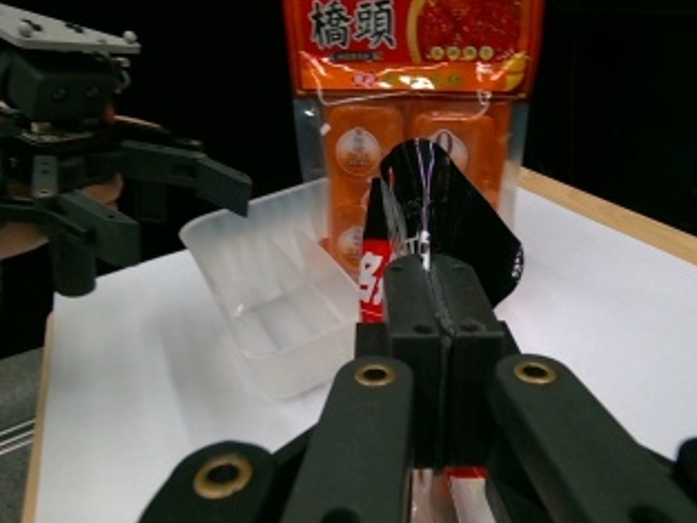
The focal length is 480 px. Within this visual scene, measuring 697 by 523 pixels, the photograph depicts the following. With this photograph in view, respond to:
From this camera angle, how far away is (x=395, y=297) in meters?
0.089

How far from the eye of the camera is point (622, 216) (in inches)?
19.66

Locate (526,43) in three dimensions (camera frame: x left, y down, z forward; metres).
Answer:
(-0.120, -0.147, 0.317)

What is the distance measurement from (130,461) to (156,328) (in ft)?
0.448

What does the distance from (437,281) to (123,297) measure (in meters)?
0.449

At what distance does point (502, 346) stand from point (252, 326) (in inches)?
13.92

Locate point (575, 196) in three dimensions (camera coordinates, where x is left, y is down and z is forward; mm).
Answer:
(-269, -77, 554)

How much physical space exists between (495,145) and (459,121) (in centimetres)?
3.1

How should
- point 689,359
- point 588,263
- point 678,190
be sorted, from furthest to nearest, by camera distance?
1. point 678,190
2. point 588,263
3. point 689,359

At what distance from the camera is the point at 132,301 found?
0.468 m

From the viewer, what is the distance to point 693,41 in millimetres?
1230

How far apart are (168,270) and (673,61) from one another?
145.2 cm

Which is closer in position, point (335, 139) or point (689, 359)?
point (689, 359)

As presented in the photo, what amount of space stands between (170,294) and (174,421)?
0.163 m

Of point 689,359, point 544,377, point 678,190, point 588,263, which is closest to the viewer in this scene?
point 544,377

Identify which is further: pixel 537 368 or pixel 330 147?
pixel 330 147

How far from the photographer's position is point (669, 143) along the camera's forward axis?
138.5cm

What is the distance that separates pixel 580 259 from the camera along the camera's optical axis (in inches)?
16.62

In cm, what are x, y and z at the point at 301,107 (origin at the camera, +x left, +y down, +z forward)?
(3.7, -12.3, 38.9)

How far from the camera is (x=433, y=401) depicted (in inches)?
3.06

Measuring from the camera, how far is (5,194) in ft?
0.778

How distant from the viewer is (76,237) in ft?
0.735

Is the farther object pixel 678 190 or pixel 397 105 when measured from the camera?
pixel 678 190
